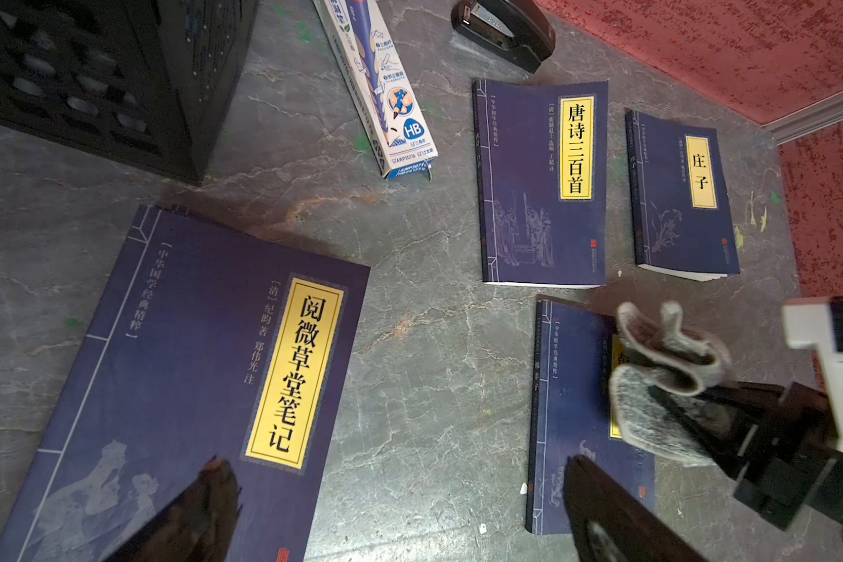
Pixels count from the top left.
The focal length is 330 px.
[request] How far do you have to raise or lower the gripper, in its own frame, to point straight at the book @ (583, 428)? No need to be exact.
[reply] 6in down.
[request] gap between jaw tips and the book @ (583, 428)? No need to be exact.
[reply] 11in.
